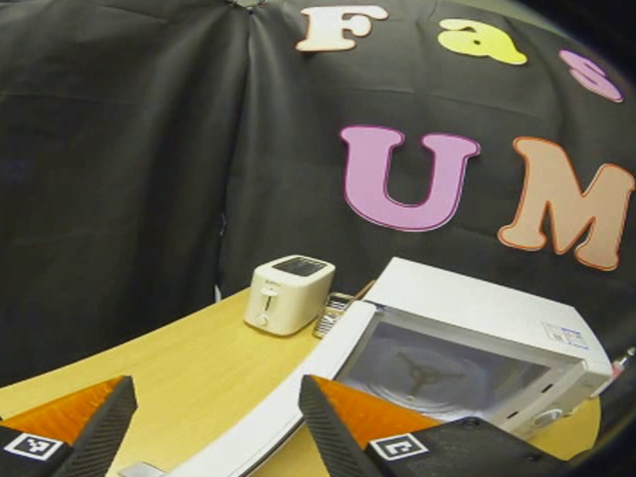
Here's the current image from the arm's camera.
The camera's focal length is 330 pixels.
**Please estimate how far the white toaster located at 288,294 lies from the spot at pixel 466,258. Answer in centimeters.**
It's about 41.4cm.

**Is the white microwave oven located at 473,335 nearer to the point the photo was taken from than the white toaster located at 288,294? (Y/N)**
Y.

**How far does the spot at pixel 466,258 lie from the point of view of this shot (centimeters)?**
It's about 68.2cm away.

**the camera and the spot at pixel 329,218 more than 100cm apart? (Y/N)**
N.

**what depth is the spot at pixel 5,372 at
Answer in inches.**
I'd say 15.0in.

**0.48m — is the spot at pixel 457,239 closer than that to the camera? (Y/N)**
N.

